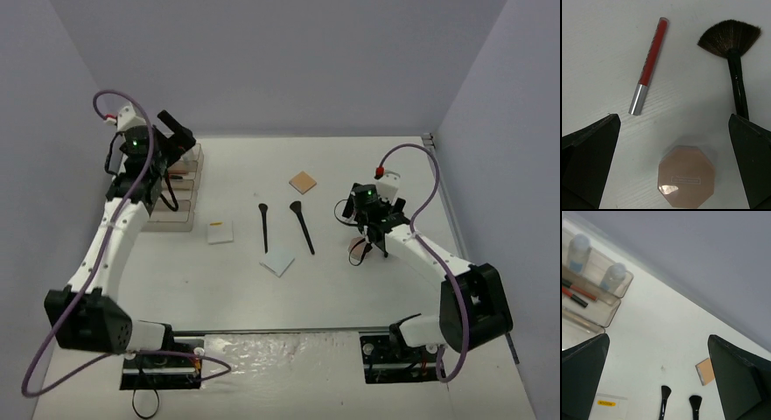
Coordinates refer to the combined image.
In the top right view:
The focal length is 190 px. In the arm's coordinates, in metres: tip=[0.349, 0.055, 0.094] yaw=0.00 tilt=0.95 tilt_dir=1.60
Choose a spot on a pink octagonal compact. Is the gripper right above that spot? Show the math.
Pink octagonal compact: at (687, 177)
Going straight down, the gripper lands at: (677, 115)
Offset right in the picture ≈ 0.011 m
Offset up in the picture ≈ -0.067 m
Picture right, in the arm's axes = (cos(yaw), sin(yaw)) = (cos(0.00), sin(0.00)) = (1.000, 0.000)
Picture up, in the arm's axes = (-sin(yaw), cos(yaw)) = (0.000, 1.000)
Move = offset right * picture right + offset up * picture up = 0.011 * (1.000, 0.000) + (-0.067) * (0.000, 1.000) = (0.011, -0.067) m
Goal = tip + move = (0.349, 0.055) + (0.011, -0.067) = (0.360, -0.012) m
Distance to move = sqrt(0.011^2 + (-0.067)^2) = 0.068 m
Lined up (within 0.02 m)? 0.068 >= 0.02, so no
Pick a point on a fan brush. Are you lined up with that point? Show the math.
Fan brush: at (733, 49)
Going straight down, the gripper lands at: (677, 115)
Offset right in the picture ≈ 0.070 m
Offset up in the picture ≈ 0.082 m
Picture right, in the arm's axes = (cos(yaw), sin(yaw)) = (cos(0.00), sin(0.00)) = (1.000, 0.000)
Picture up, in the arm's axes = (-sin(yaw), cos(yaw)) = (0.000, 1.000)
Move = offset right * picture right + offset up * picture up = 0.070 * (1.000, 0.000) + 0.082 * (0.000, 1.000) = (0.070, 0.082) m
Goal = tip + move = (0.349, 0.055) + (0.070, 0.082) = (0.419, 0.137) m
Distance to move = sqrt(0.070^2 + 0.082^2) = 0.108 m
Lined up (within 0.02 m)? 0.108 >= 0.02, so no
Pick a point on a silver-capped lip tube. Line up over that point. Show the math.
Silver-capped lip tube: at (648, 73)
Going straight down, the gripper lands at: (677, 115)
Offset right in the picture ≈ -0.036 m
Offset up in the picture ≈ 0.052 m
Picture right, in the arm's axes = (cos(yaw), sin(yaw)) = (cos(0.00), sin(0.00)) = (1.000, 0.000)
Picture up, in the arm's axes = (-sin(yaw), cos(yaw)) = (0.000, 1.000)
Move = offset right * picture right + offset up * picture up = -0.036 * (1.000, 0.000) + 0.052 * (0.000, 1.000) = (-0.036, 0.052) m
Goal = tip + move = (0.349, 0.055) + (-0.036, 0.052) = (0.313, 0.107) m
Distance to move = sqrt((-0.036)^2 + 0.052^2) = 0.063 m
Lined up before the move (within 0.02 m)? 0.063 >= 0.02, so no
